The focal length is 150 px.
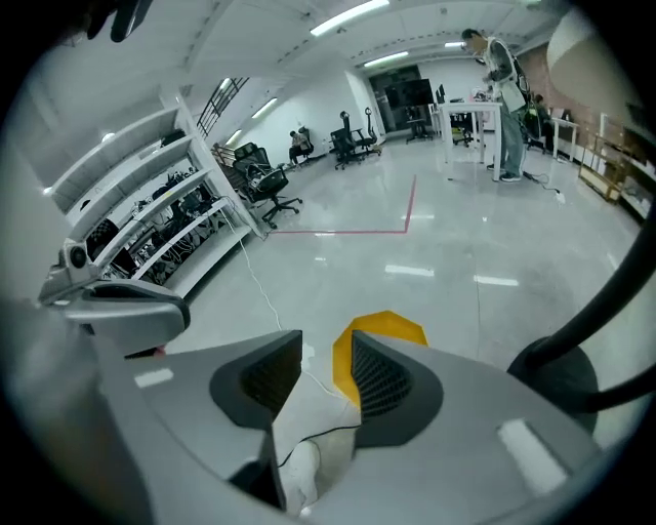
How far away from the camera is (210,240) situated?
6.057 ft

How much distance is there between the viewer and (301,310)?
32.46 inches

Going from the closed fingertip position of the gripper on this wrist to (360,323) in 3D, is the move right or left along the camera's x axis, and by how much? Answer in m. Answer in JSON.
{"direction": "right", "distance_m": 0.085}

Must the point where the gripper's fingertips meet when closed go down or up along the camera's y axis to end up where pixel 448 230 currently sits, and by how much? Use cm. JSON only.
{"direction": "up", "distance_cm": 25.5}

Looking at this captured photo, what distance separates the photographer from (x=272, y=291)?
3.368ft

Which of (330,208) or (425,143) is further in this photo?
(425,143)

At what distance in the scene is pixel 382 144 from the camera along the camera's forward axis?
4644 mm

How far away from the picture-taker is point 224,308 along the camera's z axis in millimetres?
1086

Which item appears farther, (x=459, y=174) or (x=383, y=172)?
(x=383, y=172)

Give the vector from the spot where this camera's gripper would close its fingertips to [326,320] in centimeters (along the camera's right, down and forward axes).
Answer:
(-1.0, 23.2, 62.2)

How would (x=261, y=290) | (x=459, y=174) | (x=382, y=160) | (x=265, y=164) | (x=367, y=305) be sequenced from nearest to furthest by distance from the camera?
(x=367, y=305) → (x=261, y=290) → (x=459, y=174) → (x=265, y=164) → (x=382, y=160)

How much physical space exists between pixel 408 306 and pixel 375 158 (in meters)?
3.648

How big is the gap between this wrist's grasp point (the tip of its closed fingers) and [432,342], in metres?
0.598

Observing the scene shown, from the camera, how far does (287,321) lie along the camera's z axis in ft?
2.623

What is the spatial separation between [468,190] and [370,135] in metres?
3.175

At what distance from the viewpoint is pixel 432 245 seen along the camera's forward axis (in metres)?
0.812

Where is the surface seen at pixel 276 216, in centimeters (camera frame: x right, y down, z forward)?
(-81.7, -68.5, 224.8)

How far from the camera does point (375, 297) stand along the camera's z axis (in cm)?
72.2

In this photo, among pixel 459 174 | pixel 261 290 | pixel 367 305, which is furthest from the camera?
pixel 459 174

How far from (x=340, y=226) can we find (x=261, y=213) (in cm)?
164.6

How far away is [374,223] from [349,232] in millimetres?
217

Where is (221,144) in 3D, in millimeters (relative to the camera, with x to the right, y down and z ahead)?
(-4259, -4648, 4524)

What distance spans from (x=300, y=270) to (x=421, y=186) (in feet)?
4.840

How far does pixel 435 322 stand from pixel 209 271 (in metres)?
2.334

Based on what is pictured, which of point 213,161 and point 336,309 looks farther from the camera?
point 213,161

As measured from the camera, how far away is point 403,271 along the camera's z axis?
2.518 ft

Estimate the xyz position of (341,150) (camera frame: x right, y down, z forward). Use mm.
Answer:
(259, -2441, 2971)
